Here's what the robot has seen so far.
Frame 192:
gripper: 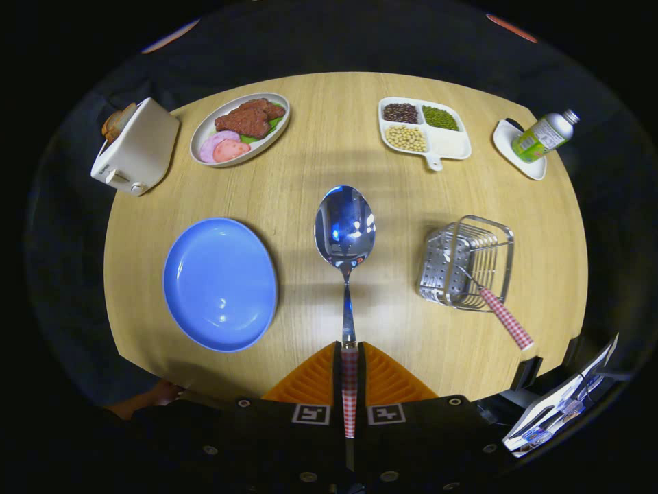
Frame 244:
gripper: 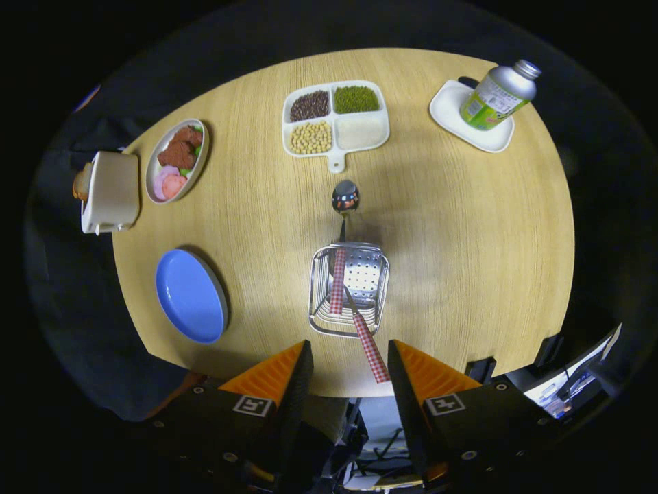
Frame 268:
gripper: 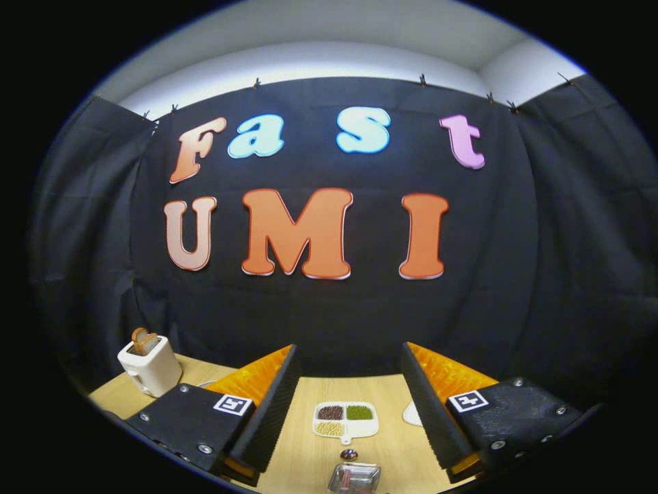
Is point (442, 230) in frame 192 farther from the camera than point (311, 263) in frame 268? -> No
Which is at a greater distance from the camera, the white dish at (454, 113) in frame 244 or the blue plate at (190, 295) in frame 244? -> The blue plate
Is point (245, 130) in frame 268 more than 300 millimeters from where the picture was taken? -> Yes
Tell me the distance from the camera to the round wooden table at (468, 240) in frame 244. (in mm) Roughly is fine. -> 263 millimeters
